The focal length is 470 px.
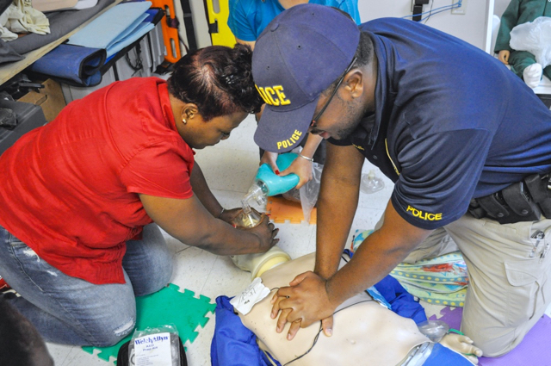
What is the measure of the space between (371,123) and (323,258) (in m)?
0.59

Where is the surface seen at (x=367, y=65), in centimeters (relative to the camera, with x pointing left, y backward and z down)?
(-21, -106, -27)

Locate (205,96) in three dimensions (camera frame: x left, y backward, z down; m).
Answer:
(0.20, -1.32, -0.24)

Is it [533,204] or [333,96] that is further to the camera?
[533,204]

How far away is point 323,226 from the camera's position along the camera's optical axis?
1.62 meters

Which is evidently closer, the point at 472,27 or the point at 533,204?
the point at 533,204

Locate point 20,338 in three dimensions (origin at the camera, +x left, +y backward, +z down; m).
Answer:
(0.36, -0.66, 0.22)

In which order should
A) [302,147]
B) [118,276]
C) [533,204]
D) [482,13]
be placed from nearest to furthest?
1. [533,204]
2. [118,276]
3. [302,147]
4. [482,13]

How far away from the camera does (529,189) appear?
1308 millimetres

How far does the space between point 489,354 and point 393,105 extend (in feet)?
3.76

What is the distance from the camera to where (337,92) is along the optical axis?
1051 millimetres

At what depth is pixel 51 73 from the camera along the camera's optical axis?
2695 mm

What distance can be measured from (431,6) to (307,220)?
1905mm

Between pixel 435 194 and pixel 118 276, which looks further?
pixel 118 276

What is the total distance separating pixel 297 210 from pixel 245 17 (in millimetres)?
972

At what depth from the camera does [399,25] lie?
1.18 m

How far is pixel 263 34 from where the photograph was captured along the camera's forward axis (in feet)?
3.48

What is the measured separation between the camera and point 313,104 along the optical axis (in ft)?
3.41

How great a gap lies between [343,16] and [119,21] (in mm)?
2429

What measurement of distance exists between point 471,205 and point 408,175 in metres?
0.49

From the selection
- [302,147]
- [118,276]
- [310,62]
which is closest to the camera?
[310,62]

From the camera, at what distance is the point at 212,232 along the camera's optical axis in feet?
5.23

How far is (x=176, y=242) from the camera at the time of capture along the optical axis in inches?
90.4
